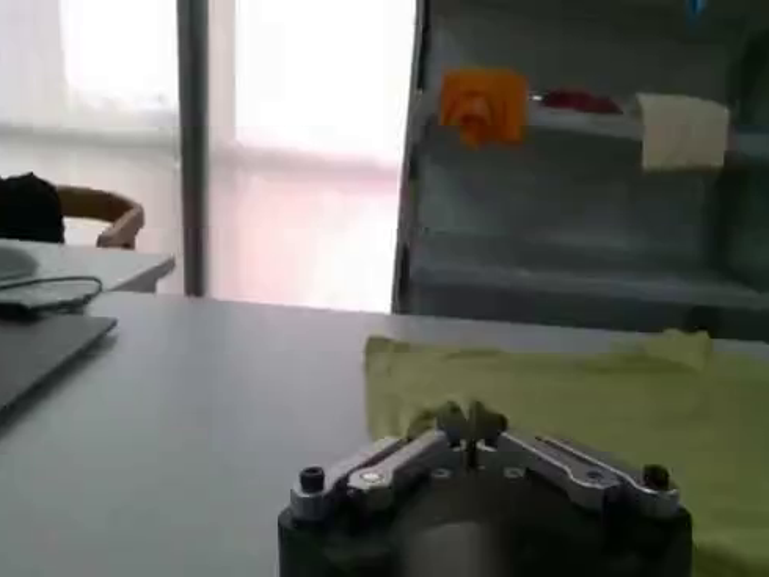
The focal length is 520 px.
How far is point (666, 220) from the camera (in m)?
1.551
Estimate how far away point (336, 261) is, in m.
1.751
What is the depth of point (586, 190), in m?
1.510
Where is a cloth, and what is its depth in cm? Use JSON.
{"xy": [485, 93], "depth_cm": 106.4}
